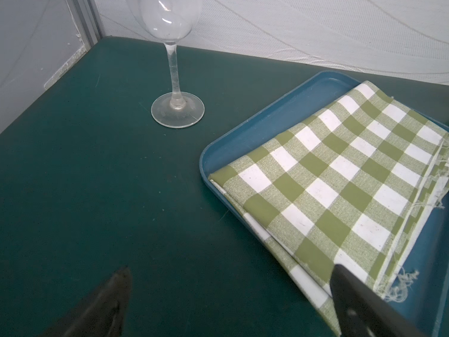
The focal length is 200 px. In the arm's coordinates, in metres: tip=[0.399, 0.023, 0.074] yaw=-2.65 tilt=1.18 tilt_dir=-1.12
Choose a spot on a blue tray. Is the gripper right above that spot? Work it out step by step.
Blue tray: pixel (431, 257)
Where the gripper would land: (222, 302)
Error right in the picture ≈ 0.181 m
Error up in the picture ≈ 0.031 m
Picture right, in the arm's axes = (cos(yaw), sin(yaw)) = (cos(-2.65), sin(-2.65)) = (-0.882, -0.472)
Picture up, in the arm's axes = (-sin(yaw), cos(yaw)) = (0.472, -0.882)
Move = error right × picture right + error up × picture up = 0.181 × (-0.882, -0.472) + 0.031 × (0.472, -0.882) = (-0.145, -0.113) m
Target = tip + move = (0.399, 0.023) + (-0.145, -0.113) = (0.254, -0.090) m
Distance to move = √((-0.145)² + (-0.113)²) = 0.184 m
Lined up (within 0.02 m)? 0.184 ≥ 0.02, so no
